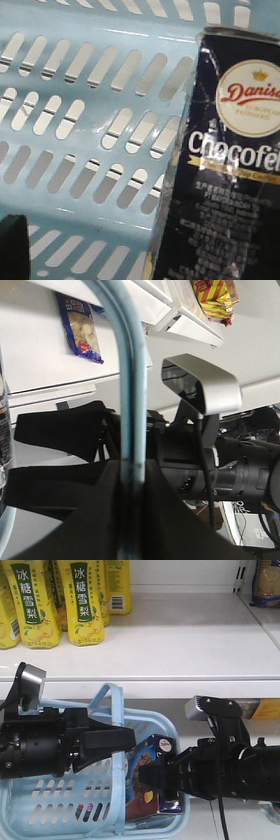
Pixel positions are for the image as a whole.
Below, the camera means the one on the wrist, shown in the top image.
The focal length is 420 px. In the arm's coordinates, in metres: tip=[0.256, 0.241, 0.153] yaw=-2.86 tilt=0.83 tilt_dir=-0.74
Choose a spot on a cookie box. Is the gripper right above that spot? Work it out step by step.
Cookie box: pixel (245, 204)
Where the gripper would land: (164, 247)
Gap right in the picture ≈ 0.026 m
Gap up in the picture ≈ 0.012 m
Picture right, in the arm's axes = (cos(yaw), sin(yaw)) = (cos(-2.86), sin(-2.86)) = (-0.961, -0.278)
Picture up, in the arm's axes = (-sin(yaw), cos(yaw)) = (0.278, -0.961)
Move = gap right × picture right + gap up × picture up = 0.026 × (-0.961, -0.278) + 0.012 × (0.278, -0.961) = (-0.022, -0.019) m
Goal = tip + move = (0.256, 0.241) + (-0.022, -0.019) = (0.234, 0.222) m
Distance to move = √((-0.022)² + (-0.019)²) = 0.029 m
Lined up (within 0.02 m)? 0.029 ≥ 0.02, so no
